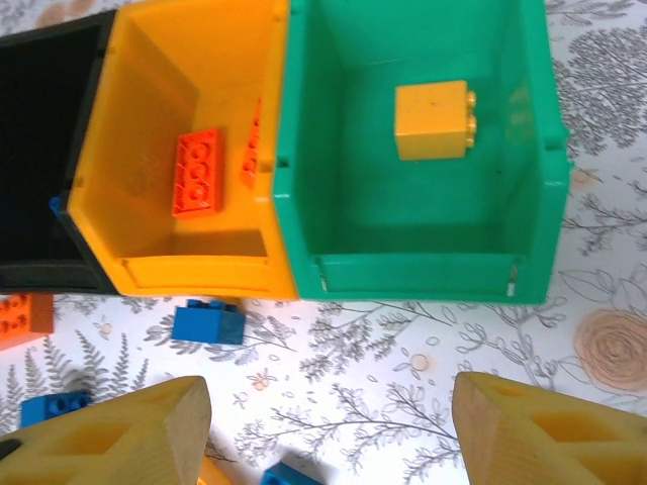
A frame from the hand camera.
If the camera were rotated 180 degrees about its viewing axis, would the small blue block at 208,322 appear to the left of the gripper?
Options: no | yes
no
Pushed sideways the long way to the frame's border, which border does the green bin at 424,272 hit, left or right?
Options: left | right
left
